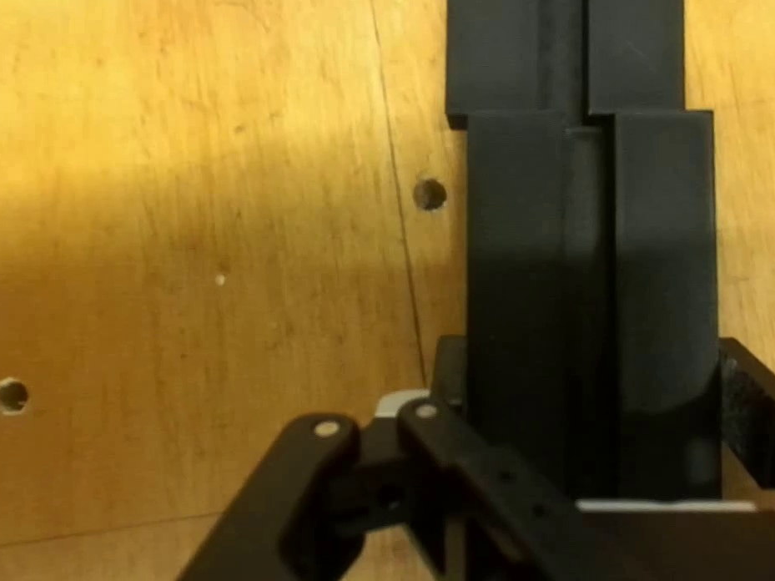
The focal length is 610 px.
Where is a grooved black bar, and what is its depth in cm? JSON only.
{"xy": [666, 237], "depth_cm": 14.6}
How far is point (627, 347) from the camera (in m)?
0.145
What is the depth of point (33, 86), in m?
0.183
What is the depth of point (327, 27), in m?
0.182
